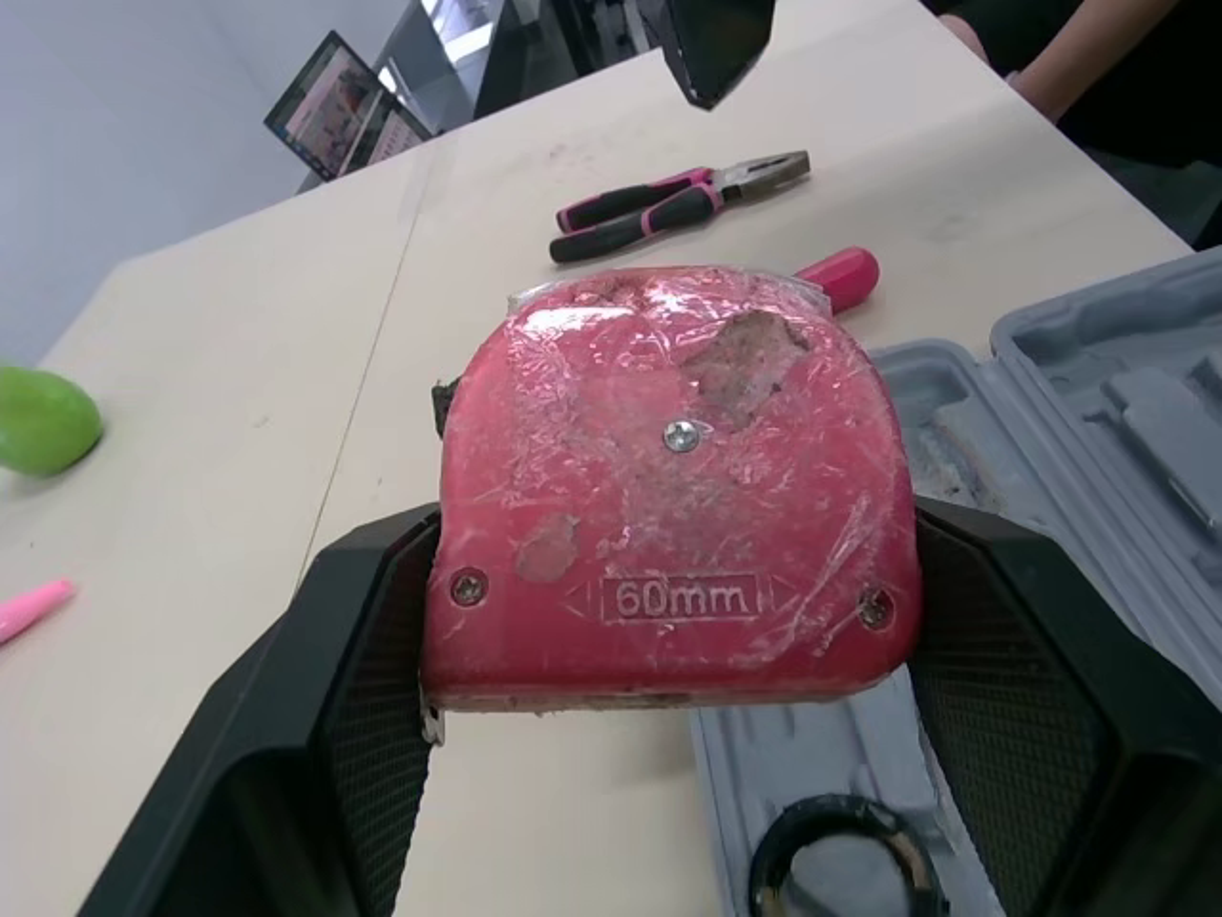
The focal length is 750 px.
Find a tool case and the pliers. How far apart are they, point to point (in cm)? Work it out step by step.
Tool case: pixel (1079, 434), depth: about 22.5 cm
Pliers: pixel (604, 224), depth: about 43.4 cm
Difference across the image: about 19.4 cm
Depth difference = 43.4 - 22.5 = 20.9 cm
Straight-line distance = sqrt(difference across the image^2 + depth difference^2) = sqrt(19.4^2 + 20.9^2) = 28.5 cm
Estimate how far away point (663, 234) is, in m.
0.43
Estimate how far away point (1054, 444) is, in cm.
22.8
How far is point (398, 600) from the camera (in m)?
0.08
